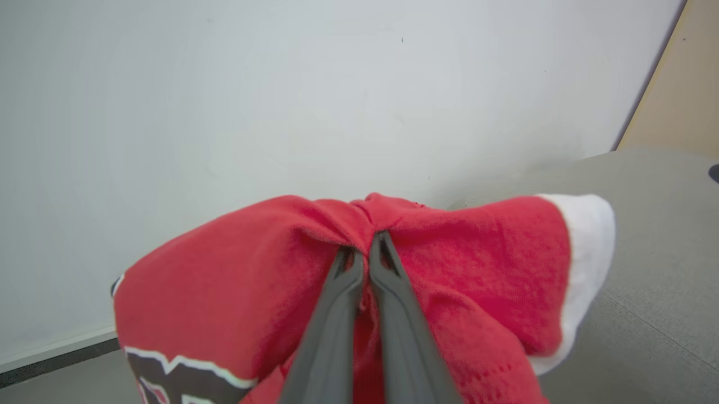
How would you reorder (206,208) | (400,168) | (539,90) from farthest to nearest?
(539,90) > (400,168) > (206,208)

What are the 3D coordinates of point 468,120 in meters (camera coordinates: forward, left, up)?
(0.750, -0.296, 0.252)

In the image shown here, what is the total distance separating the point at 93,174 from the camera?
1.380 ft

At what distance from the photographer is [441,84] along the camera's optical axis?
2.136 ft

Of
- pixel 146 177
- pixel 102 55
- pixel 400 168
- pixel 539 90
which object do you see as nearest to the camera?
pixel 102 55

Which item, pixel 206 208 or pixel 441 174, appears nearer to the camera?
pixel 206 208

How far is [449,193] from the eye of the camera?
86.2 centimetres

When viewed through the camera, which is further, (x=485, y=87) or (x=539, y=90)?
(x=539, y=90)

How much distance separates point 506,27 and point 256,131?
0.644 meters

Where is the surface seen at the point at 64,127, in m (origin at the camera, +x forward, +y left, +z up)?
(0.377, 0.433, 0.125)

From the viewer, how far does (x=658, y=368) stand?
0.309 metres

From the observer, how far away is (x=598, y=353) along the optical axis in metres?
0.354

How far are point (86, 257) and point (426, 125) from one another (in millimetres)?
755

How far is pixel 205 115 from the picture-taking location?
45.8 centimetres

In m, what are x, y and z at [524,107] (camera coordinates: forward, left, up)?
(0.829, -0.500, 0.322)

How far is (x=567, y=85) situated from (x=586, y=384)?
0.906 meters

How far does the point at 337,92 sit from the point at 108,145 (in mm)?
396

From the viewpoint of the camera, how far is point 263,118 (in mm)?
504

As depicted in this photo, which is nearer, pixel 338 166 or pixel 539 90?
pixel 338 166

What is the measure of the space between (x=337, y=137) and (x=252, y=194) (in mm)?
216

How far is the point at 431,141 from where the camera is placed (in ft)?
2.368

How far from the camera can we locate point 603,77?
948mm

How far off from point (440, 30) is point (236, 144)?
1.605 feet
